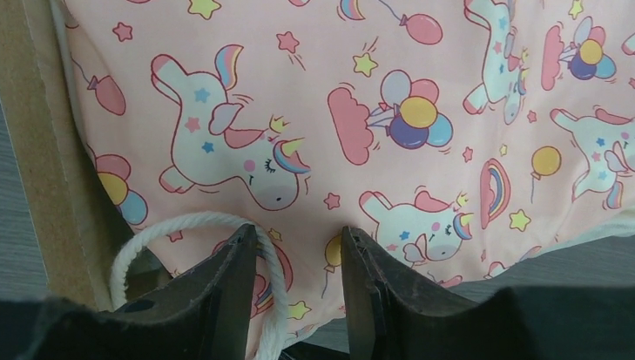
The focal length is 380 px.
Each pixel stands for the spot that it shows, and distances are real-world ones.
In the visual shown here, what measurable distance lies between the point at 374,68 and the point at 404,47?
15mm

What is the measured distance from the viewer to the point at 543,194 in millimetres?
192

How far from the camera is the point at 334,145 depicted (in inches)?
5.65

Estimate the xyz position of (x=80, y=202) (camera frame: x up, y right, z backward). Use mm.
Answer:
(-8, -80, -125)

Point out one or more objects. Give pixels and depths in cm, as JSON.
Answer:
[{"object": "blanket", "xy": [395, 80], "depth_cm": 15.0}]

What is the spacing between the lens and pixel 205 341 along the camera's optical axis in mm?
68

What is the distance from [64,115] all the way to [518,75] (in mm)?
186

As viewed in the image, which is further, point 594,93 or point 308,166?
point 594,93

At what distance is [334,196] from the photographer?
0.144 m

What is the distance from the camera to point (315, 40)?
0.470 ft

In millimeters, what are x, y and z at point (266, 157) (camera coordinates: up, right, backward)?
(8, -19, -138)

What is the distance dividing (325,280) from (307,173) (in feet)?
0.144

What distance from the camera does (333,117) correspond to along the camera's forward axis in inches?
5.65

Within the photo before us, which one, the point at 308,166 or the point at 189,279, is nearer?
the point at 189,279

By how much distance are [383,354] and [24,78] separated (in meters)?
0.128

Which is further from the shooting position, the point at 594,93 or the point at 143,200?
the point at 594,93

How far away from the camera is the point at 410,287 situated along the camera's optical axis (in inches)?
3.23

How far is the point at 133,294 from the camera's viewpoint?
0.138 metres
